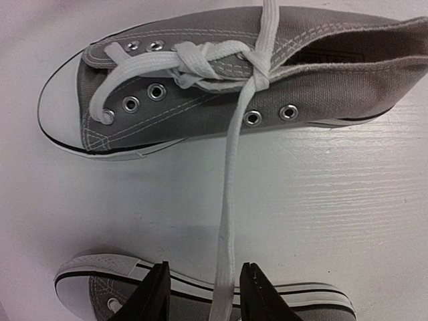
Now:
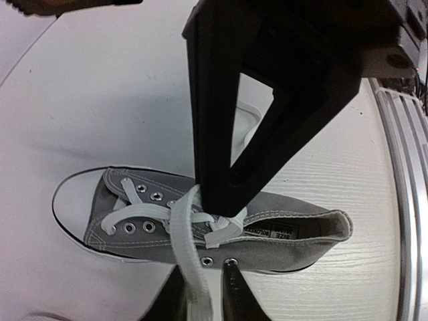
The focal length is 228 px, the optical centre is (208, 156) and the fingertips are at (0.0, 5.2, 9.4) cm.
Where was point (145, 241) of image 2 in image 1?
[158, 115]
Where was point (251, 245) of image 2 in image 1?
[314, 79]
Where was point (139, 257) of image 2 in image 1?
[159, 141]
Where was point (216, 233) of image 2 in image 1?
[258, 64]
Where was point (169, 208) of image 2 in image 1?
[175, 51]
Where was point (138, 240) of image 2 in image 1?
[148, 116]
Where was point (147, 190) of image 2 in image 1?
[140, 45]
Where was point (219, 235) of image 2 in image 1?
[263, 66]
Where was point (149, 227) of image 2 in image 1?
[157, 92]
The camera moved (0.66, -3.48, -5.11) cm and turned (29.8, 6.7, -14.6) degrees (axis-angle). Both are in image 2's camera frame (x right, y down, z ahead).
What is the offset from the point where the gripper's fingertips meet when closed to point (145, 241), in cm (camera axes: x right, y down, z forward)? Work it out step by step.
Same point in image 1: (158, 115)
Lens distortion: too large to triangulate
Depth ~ 15.9 cm
Right of the camera ~ -4.7 cm
Down from the camera ~ 6.4 cm
Offset = (right, down, depth) - fingertips = (-4.7, 6.4, 15.9) - (0.0, 5.2, 9.4) = (-4.7, 1.2, 6.5) cm
Between the fingers? no
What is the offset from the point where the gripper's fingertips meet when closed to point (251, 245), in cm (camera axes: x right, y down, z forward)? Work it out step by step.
Same point in image 1: (314, 79)
Lens distortion: too large to triangulate
Depth ~ 14.6 cm
Right of the camera ~ 3.0 cm
Down from the camera ~ 6.1 cm
Offset = (right, down, depth) - fingertips = (3.0, 6.1, 14.6) - (0.0, 5.2, 9.4) = (3.0, 0.9, 5.2) cm
Between the fingers? no
